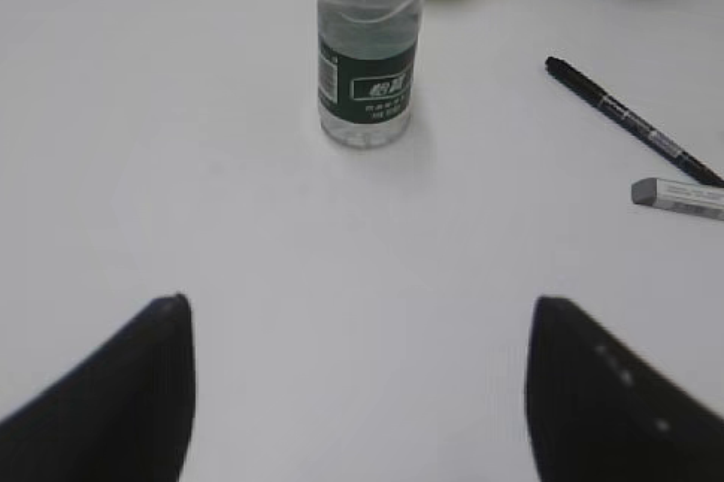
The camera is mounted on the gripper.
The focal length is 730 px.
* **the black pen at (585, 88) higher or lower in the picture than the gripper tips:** higher
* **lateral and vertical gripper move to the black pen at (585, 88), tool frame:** 15.8 centimeters right; 6.1 centimeters down
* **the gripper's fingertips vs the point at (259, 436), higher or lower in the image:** higher
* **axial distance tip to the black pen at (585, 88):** 37.6 centimeters
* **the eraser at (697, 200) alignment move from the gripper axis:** 20.2 centimeters right; 10.4 centimeters down
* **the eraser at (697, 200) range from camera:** 42.9 centimeters
